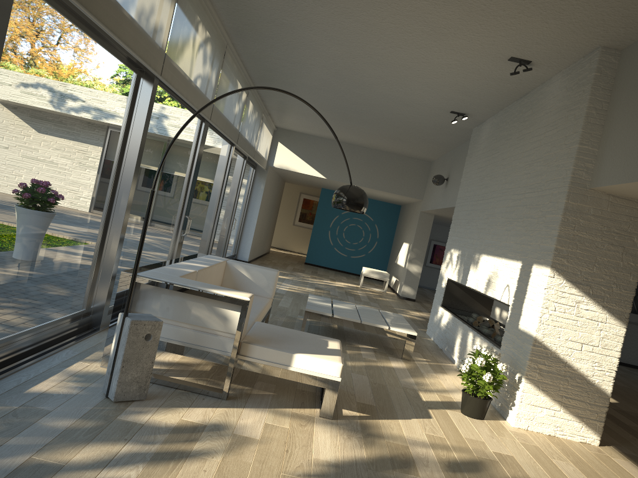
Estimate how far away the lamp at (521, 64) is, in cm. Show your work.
Edges: (508, 60), (531, 60)
Real size ≈ 21.1 cm
Apparent size = 531 - 508 = 23 px
Focal length ≈ 550 px
Distance from the camera = focal length · real size / apparent size = 550 · 21.1 / 23 = 504.6 cm
